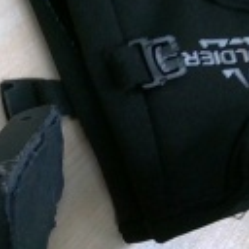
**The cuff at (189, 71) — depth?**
About 4.7 inches.

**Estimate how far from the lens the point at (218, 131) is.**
Depth: 4.8 inches.

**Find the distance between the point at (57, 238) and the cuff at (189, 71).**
About 2.3 inches apart.

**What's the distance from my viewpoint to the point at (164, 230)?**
Roughly 4.8 inches.

